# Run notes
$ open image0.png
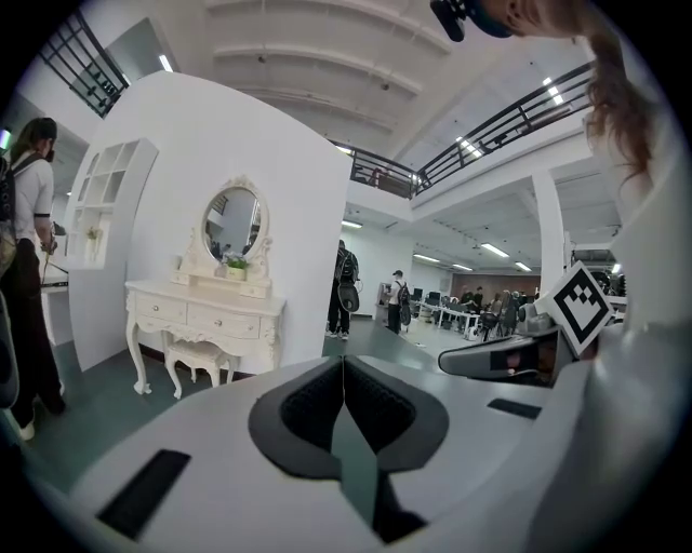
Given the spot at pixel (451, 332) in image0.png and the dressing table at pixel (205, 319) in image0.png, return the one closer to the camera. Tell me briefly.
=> The nearer one is the dressing table at pixel (205, 319) in image0.png.
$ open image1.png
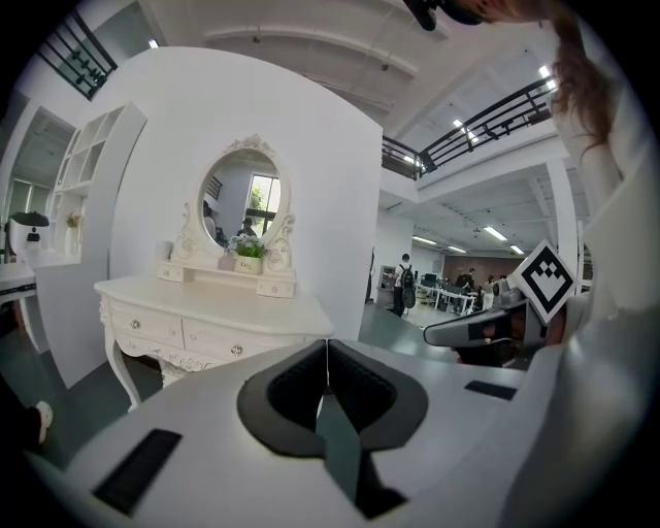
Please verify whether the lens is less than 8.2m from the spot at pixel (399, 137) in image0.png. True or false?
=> true
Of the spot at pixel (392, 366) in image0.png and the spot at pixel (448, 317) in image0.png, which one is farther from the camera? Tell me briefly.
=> My answer is the spot at pixel (448, 317) in image0.png.
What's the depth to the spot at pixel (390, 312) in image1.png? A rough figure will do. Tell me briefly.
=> Looks like 3.3m.
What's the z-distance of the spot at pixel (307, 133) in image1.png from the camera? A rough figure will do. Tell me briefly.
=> It's about 0.8m away.
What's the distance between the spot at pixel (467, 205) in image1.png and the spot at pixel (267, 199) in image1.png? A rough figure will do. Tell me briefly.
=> Roughly 3.7m in a straight line.
